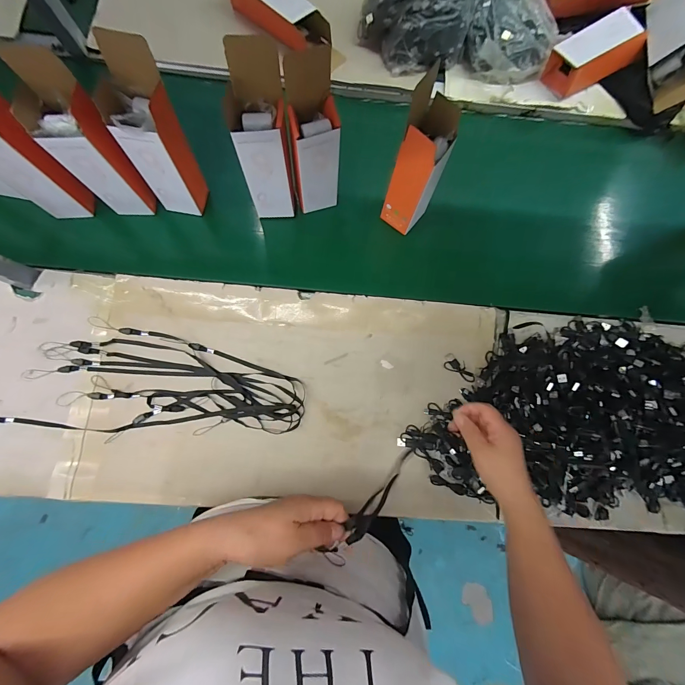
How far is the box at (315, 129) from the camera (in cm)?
50.3
